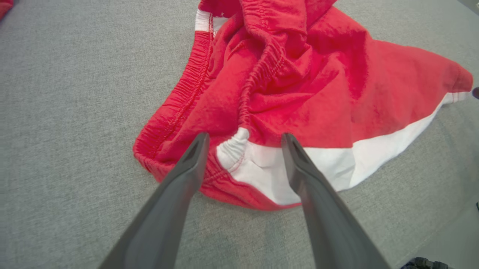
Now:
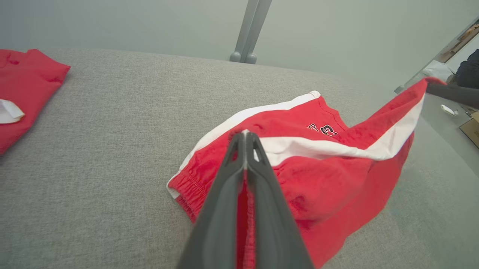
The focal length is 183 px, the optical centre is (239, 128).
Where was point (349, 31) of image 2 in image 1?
out of view
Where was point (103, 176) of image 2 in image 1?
[64, 72]
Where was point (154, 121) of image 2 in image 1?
[112, 18]
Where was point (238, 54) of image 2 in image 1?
out of view
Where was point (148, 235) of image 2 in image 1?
[118, 116]
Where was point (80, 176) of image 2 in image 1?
[40, 75]
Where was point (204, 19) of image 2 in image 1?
out of view
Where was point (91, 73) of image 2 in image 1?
out of view
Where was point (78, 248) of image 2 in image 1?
[47, 135]
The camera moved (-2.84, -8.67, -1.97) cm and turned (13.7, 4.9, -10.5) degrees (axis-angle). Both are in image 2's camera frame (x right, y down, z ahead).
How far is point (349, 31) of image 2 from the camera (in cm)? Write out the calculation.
Match in image 1: out of view, so can't triangulate
Depth: about 71.4 cm
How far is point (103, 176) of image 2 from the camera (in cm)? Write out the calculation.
Match in image 1: (64, 72)
Lens distortion: too large to triangulate
Depth: about 16.8 cm
